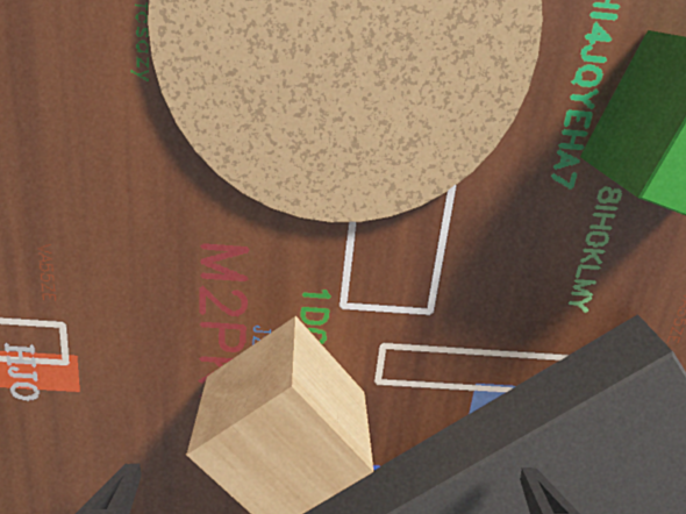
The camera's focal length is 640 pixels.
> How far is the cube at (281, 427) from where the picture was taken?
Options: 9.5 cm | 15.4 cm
15.4 cm
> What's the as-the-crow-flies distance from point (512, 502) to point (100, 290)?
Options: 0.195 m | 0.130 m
0.130 m
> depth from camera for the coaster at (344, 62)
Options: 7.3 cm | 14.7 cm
14.7 cm
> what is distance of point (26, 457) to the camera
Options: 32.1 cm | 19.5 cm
19.5 cm
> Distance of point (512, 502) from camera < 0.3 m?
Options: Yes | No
Yes
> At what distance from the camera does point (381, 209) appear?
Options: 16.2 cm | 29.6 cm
16.2 cm
